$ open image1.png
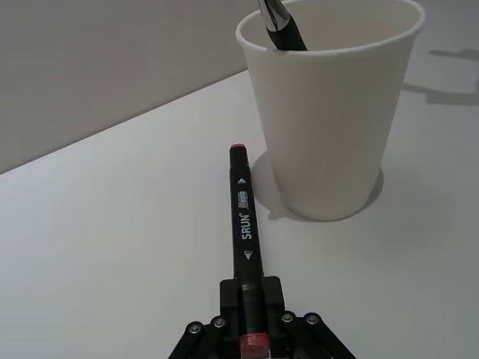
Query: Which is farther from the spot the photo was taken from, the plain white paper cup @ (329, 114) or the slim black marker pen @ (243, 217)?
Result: The slim black marker pen is deeper.
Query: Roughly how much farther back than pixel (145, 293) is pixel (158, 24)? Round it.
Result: Around 12 centimeters, I think.
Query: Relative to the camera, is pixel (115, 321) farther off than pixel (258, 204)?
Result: No.
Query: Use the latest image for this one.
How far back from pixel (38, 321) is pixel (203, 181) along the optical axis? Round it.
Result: It's 8 centimeters farther away.
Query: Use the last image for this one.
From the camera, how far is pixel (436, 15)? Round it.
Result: 47 centimeters or so.
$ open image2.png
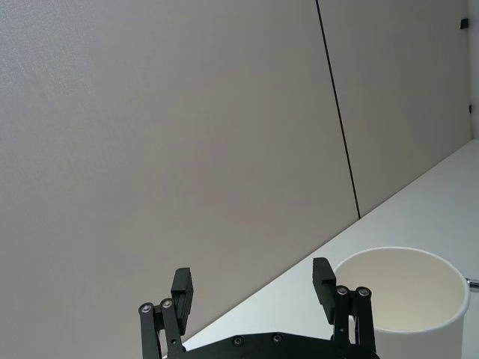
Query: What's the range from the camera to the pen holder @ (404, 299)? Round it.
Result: Its depth is about 24 centimeters.
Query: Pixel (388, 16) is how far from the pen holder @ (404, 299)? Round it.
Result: About 45 centimeters, straight-line.
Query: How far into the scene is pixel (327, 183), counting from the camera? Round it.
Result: About 46 centimeters from the camera.
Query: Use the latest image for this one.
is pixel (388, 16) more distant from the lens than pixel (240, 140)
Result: Yes.
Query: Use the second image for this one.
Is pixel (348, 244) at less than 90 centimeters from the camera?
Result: Yes.
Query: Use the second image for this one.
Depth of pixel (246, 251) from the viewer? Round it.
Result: It's 40 centimeters away.
